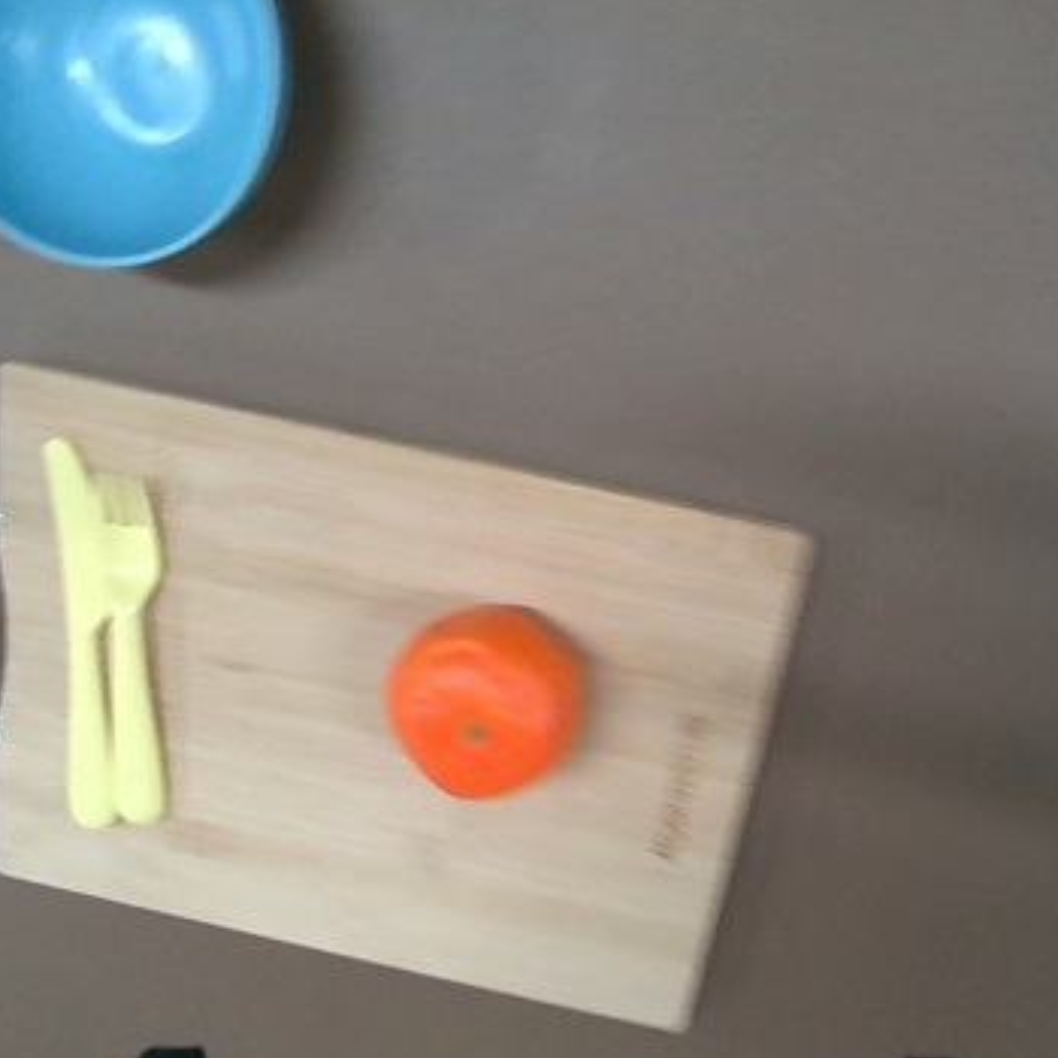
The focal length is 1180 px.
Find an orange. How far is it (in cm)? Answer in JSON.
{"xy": [488, 681], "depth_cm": 43.4}
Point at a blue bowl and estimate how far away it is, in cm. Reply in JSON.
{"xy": [86, 83], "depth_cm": 42.0}
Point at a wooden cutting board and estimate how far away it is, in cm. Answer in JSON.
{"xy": [312, 542], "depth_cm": 47.7}
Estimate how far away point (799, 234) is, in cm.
43.2
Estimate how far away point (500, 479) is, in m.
0.46
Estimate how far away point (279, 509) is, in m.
0.47
